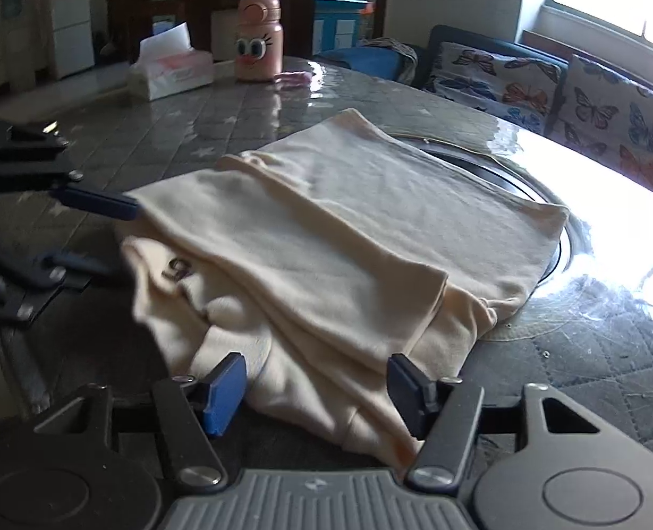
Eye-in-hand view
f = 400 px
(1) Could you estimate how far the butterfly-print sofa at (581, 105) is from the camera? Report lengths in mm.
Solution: 1349 mm from the camera.
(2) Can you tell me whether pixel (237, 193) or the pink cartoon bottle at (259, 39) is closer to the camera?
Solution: Pixel (237, 193) is nearer the lens.
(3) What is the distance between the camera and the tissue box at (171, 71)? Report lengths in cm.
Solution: Estimated at 52.3 cm.
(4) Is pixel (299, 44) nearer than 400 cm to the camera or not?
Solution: Yep.
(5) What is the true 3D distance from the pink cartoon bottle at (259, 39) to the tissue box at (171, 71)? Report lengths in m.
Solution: It's about 0.150 m.
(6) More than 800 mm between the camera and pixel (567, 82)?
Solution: Yep.
